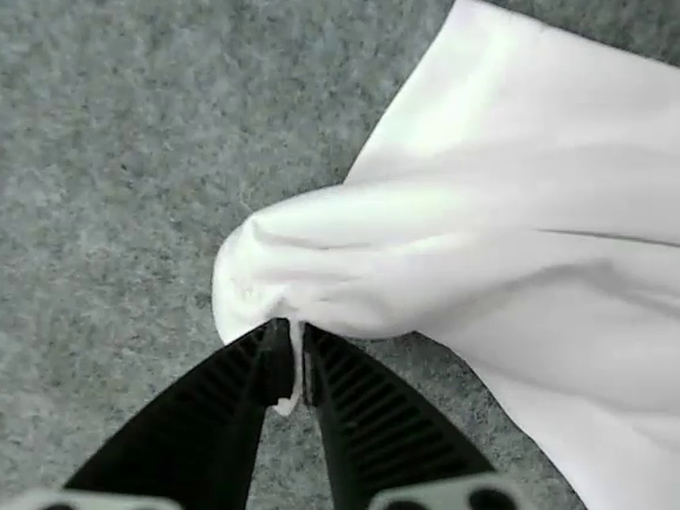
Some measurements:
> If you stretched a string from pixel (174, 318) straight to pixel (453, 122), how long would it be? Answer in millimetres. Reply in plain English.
I'd say 89 mm.
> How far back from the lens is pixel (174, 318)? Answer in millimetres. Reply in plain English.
It's about 147 mm away.
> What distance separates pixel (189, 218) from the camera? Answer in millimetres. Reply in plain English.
Around 138 mm.
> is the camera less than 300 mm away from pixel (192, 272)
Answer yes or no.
Yes.
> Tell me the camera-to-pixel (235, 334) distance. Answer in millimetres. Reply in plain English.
143 mm.
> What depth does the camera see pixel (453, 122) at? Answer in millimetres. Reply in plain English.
127 mm from the camera.
